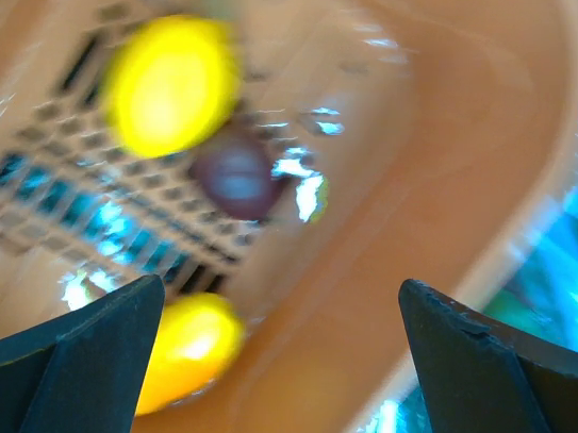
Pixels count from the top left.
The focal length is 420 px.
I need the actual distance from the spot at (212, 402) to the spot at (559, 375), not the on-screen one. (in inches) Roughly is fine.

Just about 11 inches.

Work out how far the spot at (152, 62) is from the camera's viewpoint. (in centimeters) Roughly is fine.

22 centimeters from the camera.

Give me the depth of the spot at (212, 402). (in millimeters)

Its depth is about 310 millimeters.

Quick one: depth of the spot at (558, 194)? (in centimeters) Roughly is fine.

Maybe 19 centimeters.

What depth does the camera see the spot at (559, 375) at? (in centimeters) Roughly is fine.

7 centimeters, roughly.

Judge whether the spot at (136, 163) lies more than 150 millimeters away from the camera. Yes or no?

Yes.

